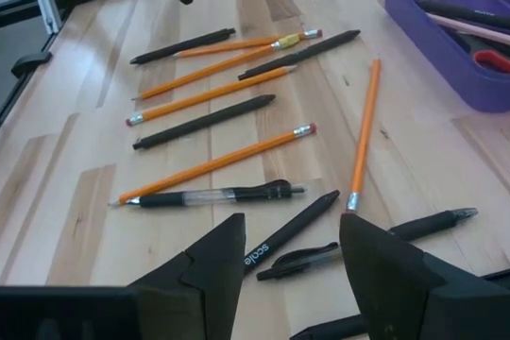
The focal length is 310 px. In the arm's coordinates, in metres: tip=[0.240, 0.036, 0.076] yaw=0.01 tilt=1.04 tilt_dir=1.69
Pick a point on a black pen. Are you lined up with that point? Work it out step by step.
Black pen: at (318, 207)
Going straight down, the gripper lands at: (312, 299)
Offset right in the image ≈ 0.011 m
Offset up in the image ≈ 0.059 m
Image right, in the arm's axes = (cos(yaw), sin(yaw)) = (cos(0.01), sin(0.01)) = (1.000, 0.010)
Image up, in the arm's axes = (-sin(yaw), cos(yaw)) = (-0.010, 1.000)
Move = offset right * image right + offset up * image up = 0.011 * (1.000, 0.010) + 0.059 * (-0.010, 1.000) = (0.010, 0.059) m
New position = tip + move = (0.240, 0.036) + (0.010, 0.059) = (0.250, 0.095) m
Distance to move = sqrt(0.010^2 + 0.059^2) = 0.060 m
Lined up (within 0.02 m)? 0.060 >= 0.02, so no
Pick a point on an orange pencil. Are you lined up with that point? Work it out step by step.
Orange pencil: at (304, 130)
Going straight down, the gripper lands at: (312, 299)
Offset right in the image ≈ 0.006 m, after correcting for the viewing angle (in raw pixels, the point is left of the landing spot)
Offset up in the image ≈ 0.136 m
Image right, in the arm's axes = (cos(yaw), sin(yaw)) = (cos(0.01), sin(0.01)) = (1.000, 0.010)
Image up, in the arm's axes = (-sin(yaw), cos(yaw)) = (-0.010, 1.000)
Move = offset right * image right + offset up * image up = 0.006 * (1.000, 0.010) + 0.136 * (-0.010, 1.000) = (0.005, 0.136) m
New position = tip + move = (0.240, 0.036) + (0.005, 0.136) = (0.245, 0.172) m
Distance to move = sqrt(0.005^2 + 0.136^2) = 0.136 m
Lined up (within 0.02 m)? 0.136 >= 0.02, so no
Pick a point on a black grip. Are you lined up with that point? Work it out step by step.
Black grip: at (249, 105)
Going straight down, the gripper lands at: (312, 299)
Offset right in the image ≈ -0.042 m
Offset up in the image ≈ 0.178 m
Image right, in the arm's axes = (cos(yaw), sin(yaw)) = (cos(0.01), sin(0.01)) = (1.000, 0.010)
Image up, in the arm's axes = (-sin(yaw), cos(yaw)) = (-0.010, 1.000)
Move = offset right * image right + offset up * image up = -0.042 * (1.000, 0.010) + 0.178 * (-0.010, 1.000) = (-0.044, 0.178) m
New position = tip + move = (0.240, 0.036) + (-0.044, 0.178) = (0.196, 0.214) m
Distance to move = sqrt((-0.044)^2 + 0.178^2) = 0.183 m
Lined up (within 0.02 m)? 0.183 >= 0.02, so no
